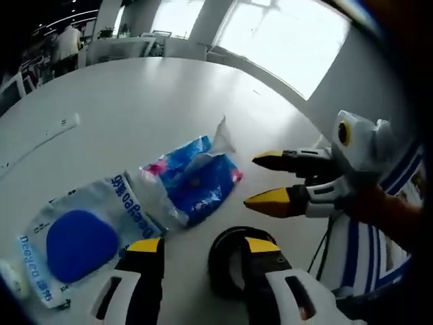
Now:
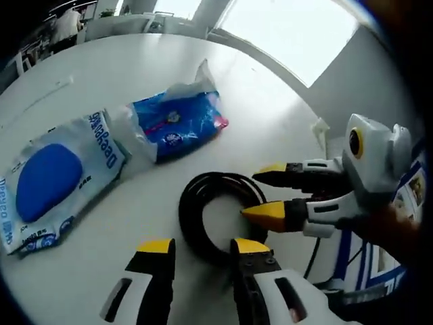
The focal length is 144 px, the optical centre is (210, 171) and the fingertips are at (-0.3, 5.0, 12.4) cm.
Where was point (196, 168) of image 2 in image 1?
[221, 226]
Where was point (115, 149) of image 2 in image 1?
[150, 224]
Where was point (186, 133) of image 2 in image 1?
[209, 196]
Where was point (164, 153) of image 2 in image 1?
[192, 219]
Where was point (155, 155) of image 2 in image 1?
[185, 223]
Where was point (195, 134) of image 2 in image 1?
[217, 196]
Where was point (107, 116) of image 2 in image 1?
[130, 180]
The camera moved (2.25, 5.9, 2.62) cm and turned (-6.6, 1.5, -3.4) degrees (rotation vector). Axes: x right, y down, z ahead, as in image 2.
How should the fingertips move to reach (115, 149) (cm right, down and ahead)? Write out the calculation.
Same point in image 1: (150, 224)
Lens distortion: too large to triangulate
Depth ~ 13.4 cm
Right of the camera ~ -10.7 cm
Down from the camera ~ -2.4 cm
Offset = (right, down, depth) - fingertips = (-10.7, -2.4, 13.4) - (-0.3, 5.0, 12.4) = (-10.4, -7.4, 1.0) cm
Between the fingers? no
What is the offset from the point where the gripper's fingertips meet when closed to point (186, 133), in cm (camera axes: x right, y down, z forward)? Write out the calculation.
Same point in image 1: (209, 196)
Lens distortion: small
With the camera's turn undone = (209, 196) rotated by (6.6, -1.5, 3.4) degrees = (204, 179)
Shift in y = 179 - 133 = 46 px
Pixels from centre = 179 - 171 = 8 px
Depth = (focal length * move down - pixels from centre * move ahead) / shift = (144 * 5.9 - 8 * 2.62) / 46 = (849.6 - 20.96) / 46 = 828.64 / 46 = 18.0 cm
Right of the camera ~ -3.2 cm
Down from the camera ~ -4.9 cm
Offset = (right, down, depth) - fingertips = (-3.2, -4.9, 18.0) - (-0.3, 5.0, 12.4) = (-2.9, -9.9, 5.6) cm
Between the fingers? no
